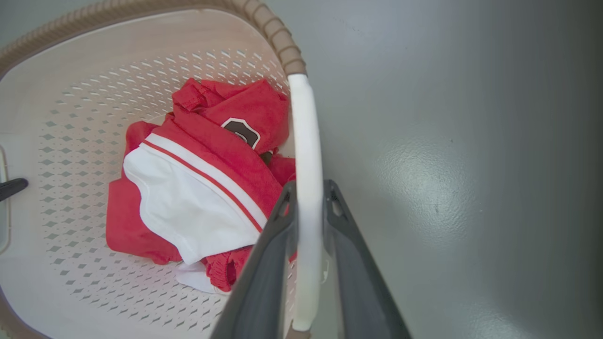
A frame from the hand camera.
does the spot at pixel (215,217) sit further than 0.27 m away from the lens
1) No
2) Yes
1
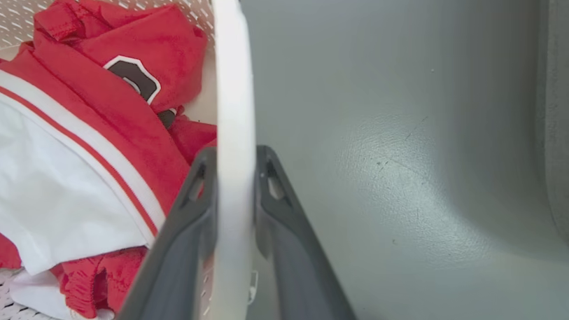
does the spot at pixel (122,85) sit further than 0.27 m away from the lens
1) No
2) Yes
1
